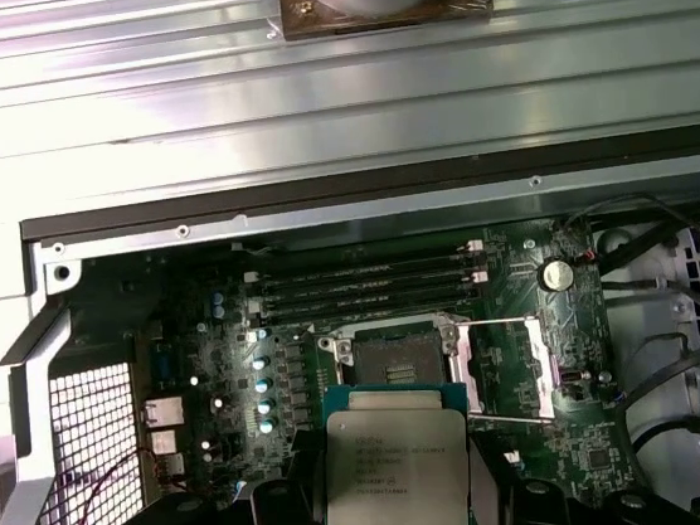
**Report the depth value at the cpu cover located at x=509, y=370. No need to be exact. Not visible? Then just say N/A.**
Around 329 mm.

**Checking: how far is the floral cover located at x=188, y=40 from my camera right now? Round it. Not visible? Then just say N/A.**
N/A

